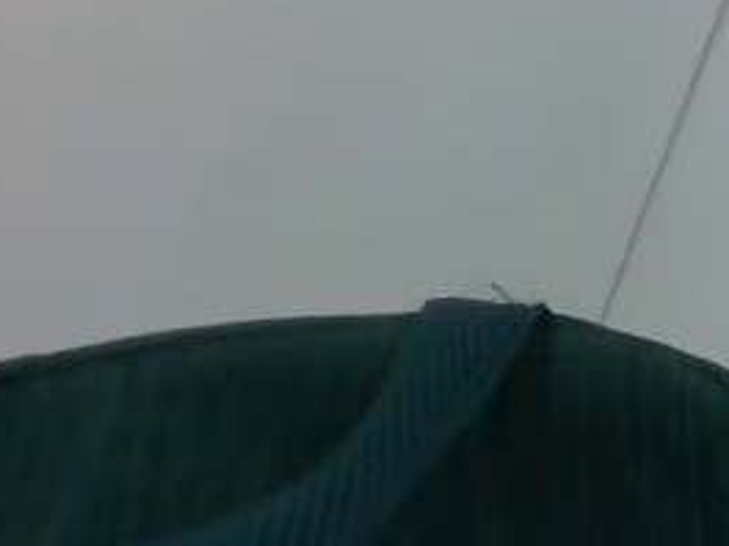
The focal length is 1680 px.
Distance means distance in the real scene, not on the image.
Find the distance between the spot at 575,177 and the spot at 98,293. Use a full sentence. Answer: The vector from the spot at 575,177 to the spot at 98,293 has a length of 0.236 metres.
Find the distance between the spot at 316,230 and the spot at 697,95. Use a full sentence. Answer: The vector from the spot at 316,230 to the spot at 697,95 has a length of 0.231 metres.
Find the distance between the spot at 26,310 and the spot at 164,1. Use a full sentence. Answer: The vector from the spot at 26,310 to the spot at 164,1 has a length of 0.102 metres.
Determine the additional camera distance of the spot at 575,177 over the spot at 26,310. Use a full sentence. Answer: The spot at 575,177 sits deeper in the scene than the spot at 26,310, by 0.178 metres.
